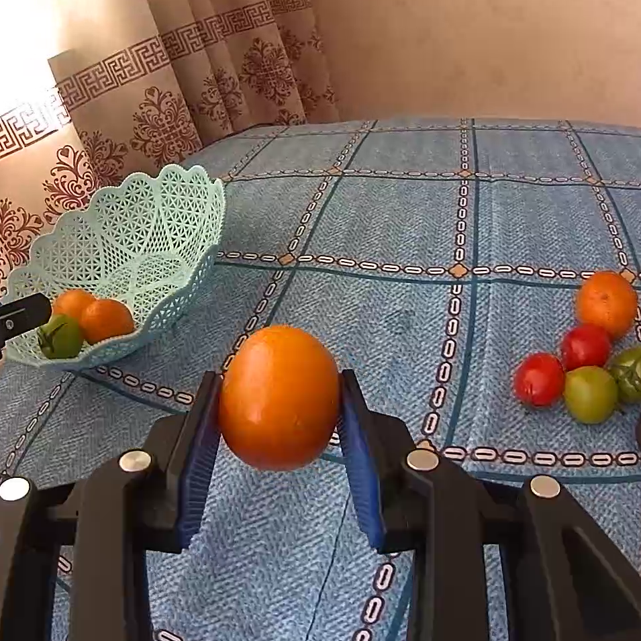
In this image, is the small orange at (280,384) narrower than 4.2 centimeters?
Yes
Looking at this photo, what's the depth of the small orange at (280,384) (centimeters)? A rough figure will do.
10
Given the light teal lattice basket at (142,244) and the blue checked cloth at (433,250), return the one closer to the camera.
blue checked cloth
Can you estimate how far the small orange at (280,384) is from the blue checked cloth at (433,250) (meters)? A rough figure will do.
0.22
